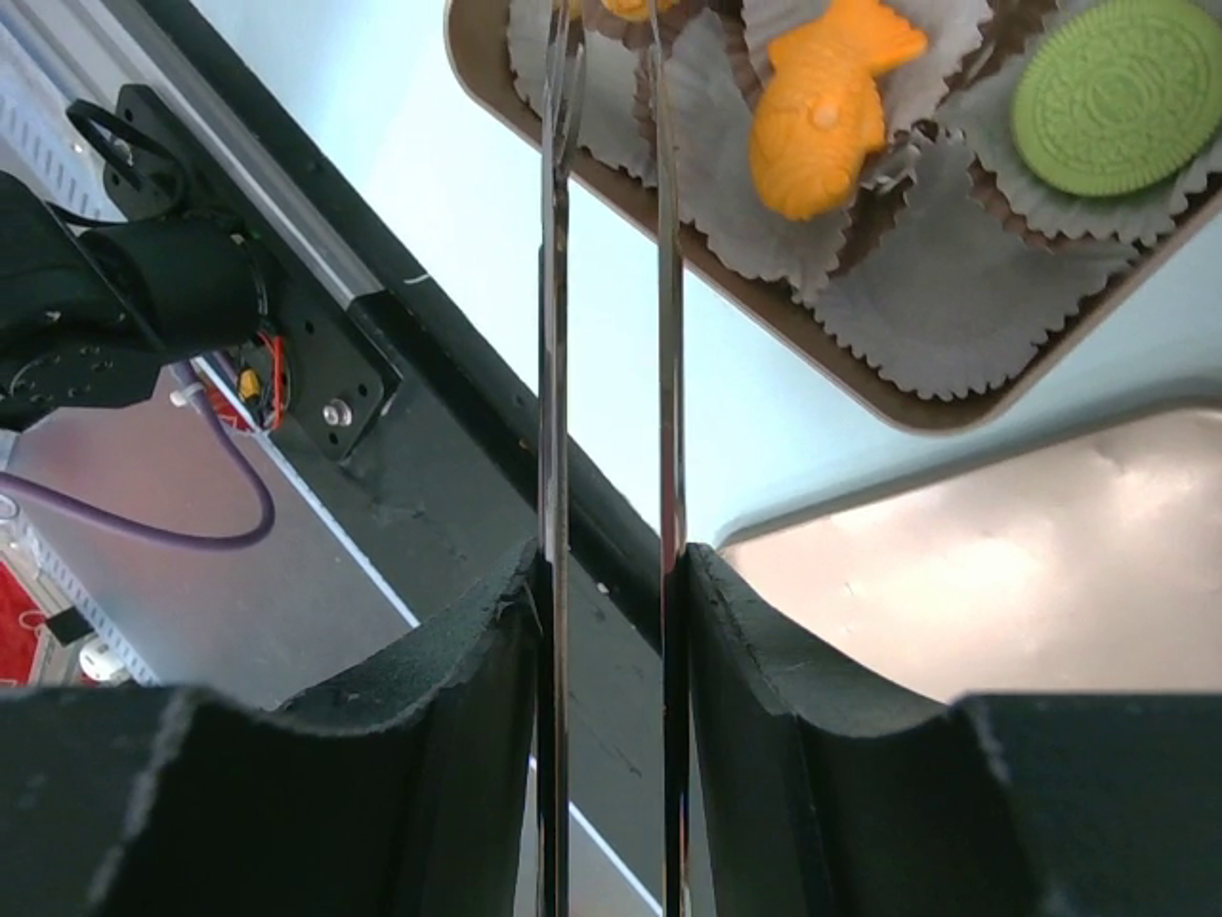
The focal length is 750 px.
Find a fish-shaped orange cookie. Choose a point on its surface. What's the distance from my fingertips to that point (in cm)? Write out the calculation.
Where the fingertips would meet: at (613, 548), depth ≈ 14.9 cm
Fish-shaped orange cookie: at (816, 125), depth ≈ 19.5 cm
Forward = object depth - fingertip depth = 19.5 - 14.9 = 4.6 cm
Right of the fingertips ≈ 5.3 cm
Down from the fingertips ≈ -10.6 cm
Distance = sqrt(forward^2 + right^2 + down^2) = sqrt(4.6^2 + 5.3^2 + (-10.6)^2) = 12.7 cm
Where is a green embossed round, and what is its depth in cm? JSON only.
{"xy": [1117, 100], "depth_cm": 17.4}
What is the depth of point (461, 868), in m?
0.072
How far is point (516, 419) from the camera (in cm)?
33.9
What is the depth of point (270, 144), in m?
0.351
